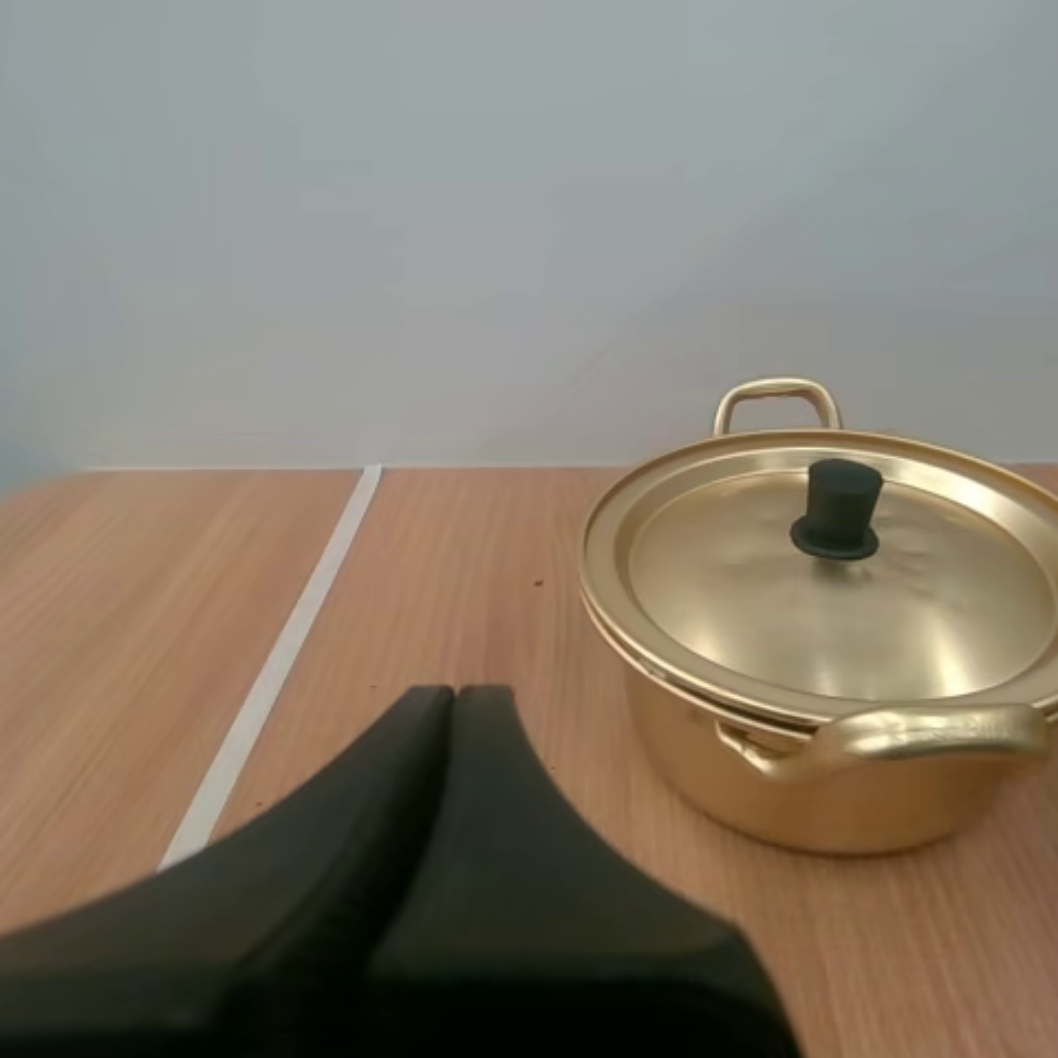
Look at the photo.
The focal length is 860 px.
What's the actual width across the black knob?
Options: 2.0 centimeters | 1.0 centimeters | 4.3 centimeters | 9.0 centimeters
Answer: 2.0 centimeters
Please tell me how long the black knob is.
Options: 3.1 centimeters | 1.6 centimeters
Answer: 3.1 centimeters
